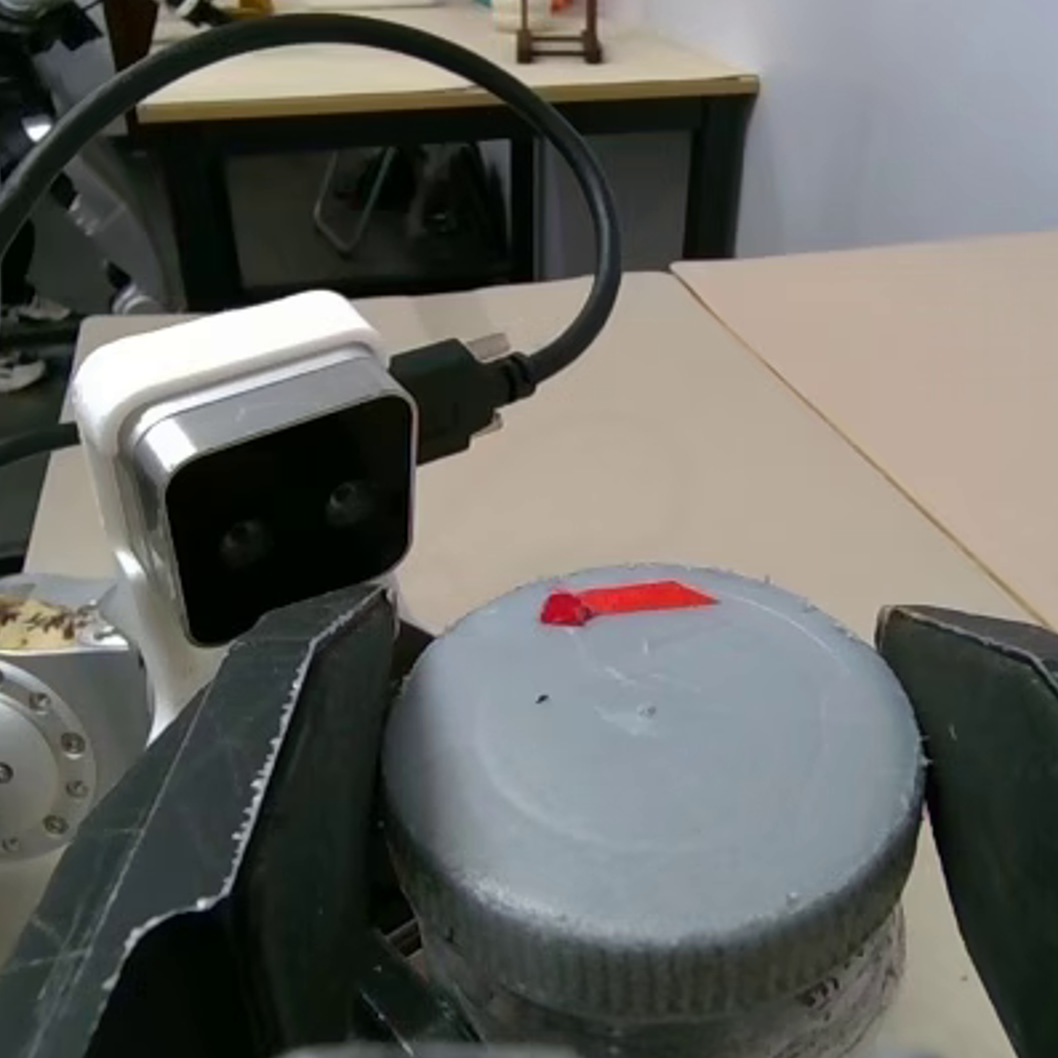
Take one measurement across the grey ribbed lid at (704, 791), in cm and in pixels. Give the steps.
Physical size ~ 4.2 cm
Endpoints: (387, 791), (920, 791)
Apparent size = 920 - 387 = 533 px
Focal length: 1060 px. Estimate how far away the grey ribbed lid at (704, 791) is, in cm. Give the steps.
Distance = focal length * physical size / apparent size = 1060 * 4.2 / 533 = 8.4 cm
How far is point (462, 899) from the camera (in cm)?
7.7
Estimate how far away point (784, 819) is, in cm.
7.9
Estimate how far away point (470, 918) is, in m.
0.077
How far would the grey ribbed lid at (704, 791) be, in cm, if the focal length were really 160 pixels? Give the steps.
Distance = focal length * physical size / apparent size = 160 * 4.2 / 533 = 1.3 cm
